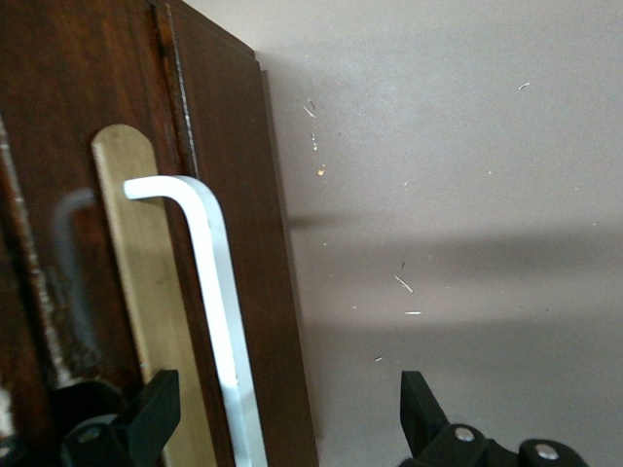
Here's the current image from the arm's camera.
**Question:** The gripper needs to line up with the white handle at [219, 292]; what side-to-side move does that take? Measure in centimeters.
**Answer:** 2.3 cm left, roughly.

